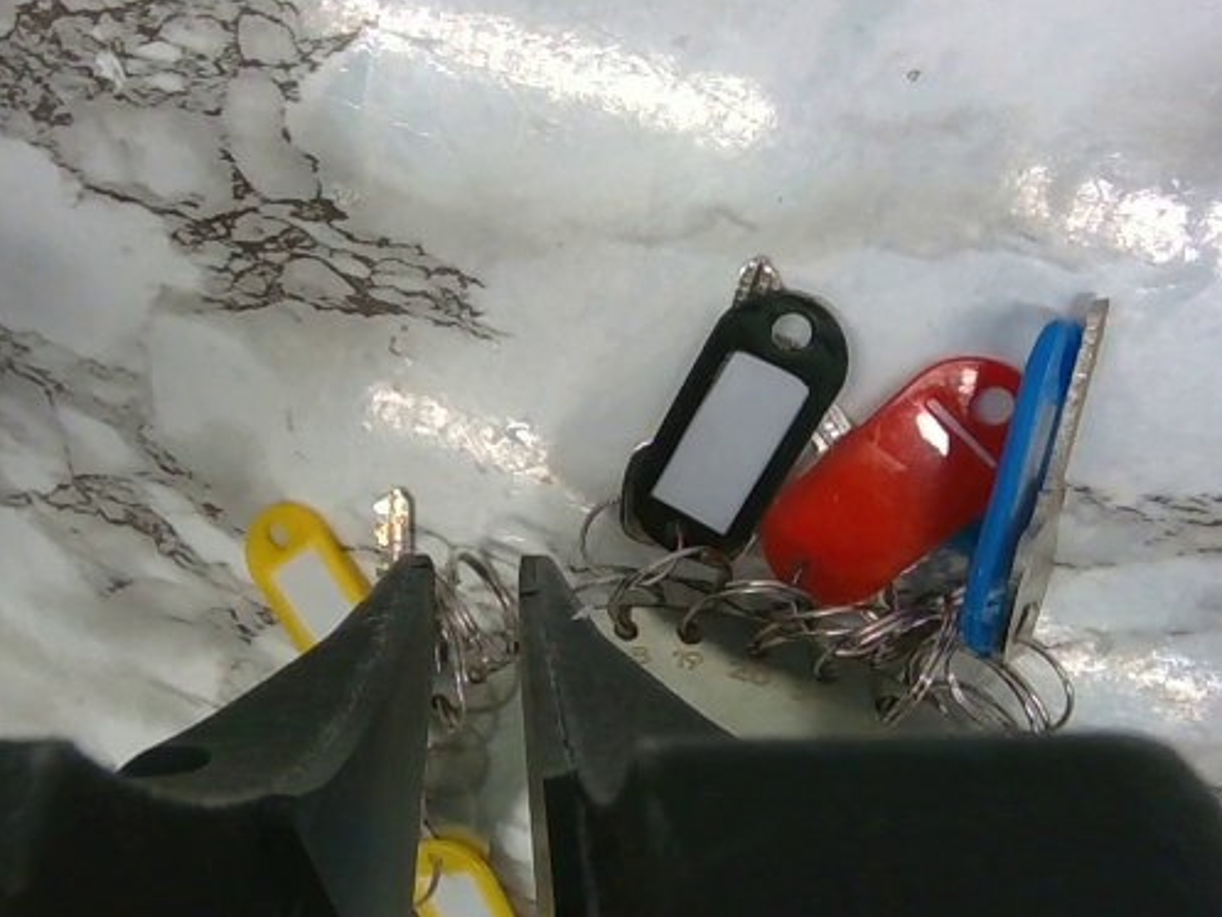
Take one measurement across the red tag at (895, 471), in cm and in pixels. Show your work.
Actual size ≈ 2.2 cm
Edges: (859, 427), (949, 537)
Apparent size = sqrt((949 - 859)^2 + (537 - 427)^2) = 142 px
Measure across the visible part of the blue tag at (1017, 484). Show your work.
Actual size ≈ 4.8 cm
Edges: (976, 651), (1058, 321)
Apparent size = sqrt((1058 - 976)^2 + (651 - 321)^2) = 340 px
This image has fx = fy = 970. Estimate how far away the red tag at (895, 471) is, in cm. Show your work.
Depth = focal length * actual size / apparent size = 970 * 2.2 / 142 = 15.0 cm
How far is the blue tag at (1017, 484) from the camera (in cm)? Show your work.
Depth = focal length * actual size / apparent size = 970 * 4.8 / 340 = 13.7 cm
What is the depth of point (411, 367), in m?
0.18
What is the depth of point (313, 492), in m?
0.20
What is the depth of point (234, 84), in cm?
17.8
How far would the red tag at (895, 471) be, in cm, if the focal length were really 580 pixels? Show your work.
Depth = focal length * actual size / apparent size = 580 * 2.2 / 142 = 9.0 cm
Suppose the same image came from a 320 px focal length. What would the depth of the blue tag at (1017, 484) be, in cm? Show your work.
Depth = focal length * actual size / apparent size = 320 * 4.8 / 340 = 4.5 cm
